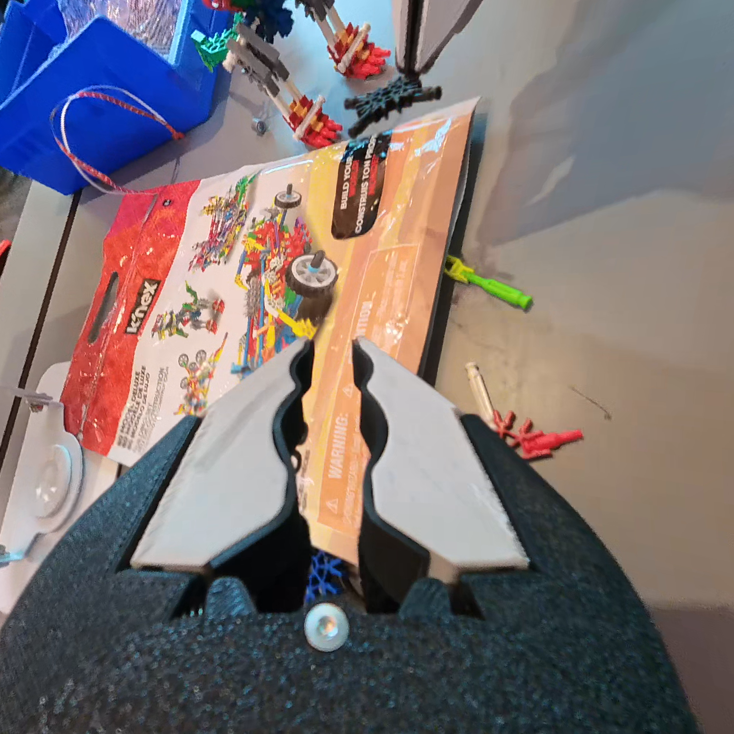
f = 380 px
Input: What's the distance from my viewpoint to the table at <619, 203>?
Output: About 18.6 centimeters
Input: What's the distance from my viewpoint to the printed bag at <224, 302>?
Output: About 27.4 centimeters
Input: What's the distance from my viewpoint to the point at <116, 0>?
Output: About 38.3 centimeters
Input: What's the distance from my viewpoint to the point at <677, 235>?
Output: About 17.2 centimeters
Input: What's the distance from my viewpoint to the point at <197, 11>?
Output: About 33.2 centimeters
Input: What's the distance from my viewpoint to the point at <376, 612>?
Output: About 17.1 centimeters
